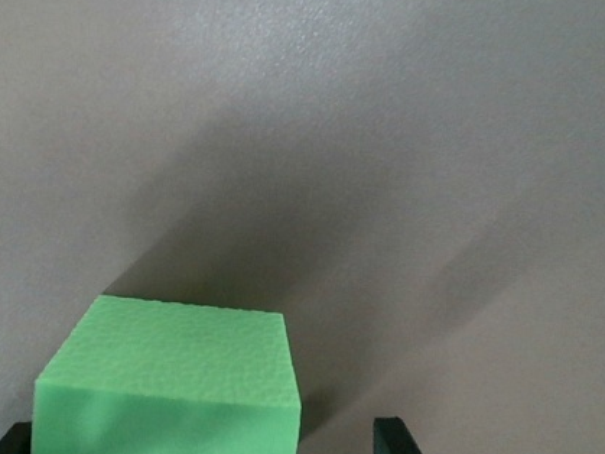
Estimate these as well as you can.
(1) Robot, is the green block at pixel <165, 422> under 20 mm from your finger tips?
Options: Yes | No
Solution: No
